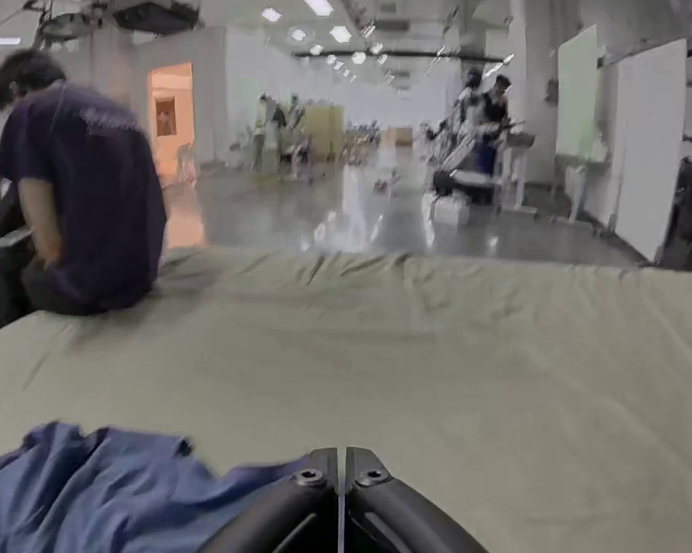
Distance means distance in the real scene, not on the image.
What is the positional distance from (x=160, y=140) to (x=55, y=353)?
7251 millimetres

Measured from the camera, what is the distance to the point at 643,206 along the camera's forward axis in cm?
240.5

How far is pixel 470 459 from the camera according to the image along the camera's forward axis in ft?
1.186

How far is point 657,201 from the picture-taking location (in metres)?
2.175

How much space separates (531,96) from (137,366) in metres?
6.028

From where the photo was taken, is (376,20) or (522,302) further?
(376,20)

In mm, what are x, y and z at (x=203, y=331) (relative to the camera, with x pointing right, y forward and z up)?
(-248, 615, -95)

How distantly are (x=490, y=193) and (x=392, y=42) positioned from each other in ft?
15.032

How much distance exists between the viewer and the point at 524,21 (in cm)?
444.1

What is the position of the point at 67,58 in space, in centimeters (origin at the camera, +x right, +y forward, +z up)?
(-530.1, 503.4, 426.3)

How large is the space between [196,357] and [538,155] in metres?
5.637

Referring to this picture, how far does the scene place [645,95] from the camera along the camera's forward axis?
2.230 meters

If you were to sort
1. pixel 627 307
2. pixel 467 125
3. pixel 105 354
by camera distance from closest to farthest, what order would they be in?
pixel 105 354 < pixel 627 307 < pixel 467 125

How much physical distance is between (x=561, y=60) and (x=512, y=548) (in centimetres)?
504.8

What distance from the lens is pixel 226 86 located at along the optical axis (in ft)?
19.627

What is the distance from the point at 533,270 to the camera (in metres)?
0.898

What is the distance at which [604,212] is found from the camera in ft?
10.464

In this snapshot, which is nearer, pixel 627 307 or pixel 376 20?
pixel 627 307

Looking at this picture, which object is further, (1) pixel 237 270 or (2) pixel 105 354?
(1) pixel 237 270

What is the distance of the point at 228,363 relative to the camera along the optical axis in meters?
0.533

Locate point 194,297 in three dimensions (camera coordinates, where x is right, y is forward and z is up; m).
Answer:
(-0.319, 0.744, -0.044)

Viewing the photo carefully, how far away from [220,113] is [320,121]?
184.4cm

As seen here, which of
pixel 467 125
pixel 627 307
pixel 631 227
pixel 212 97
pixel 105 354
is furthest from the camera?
pixel 212 97
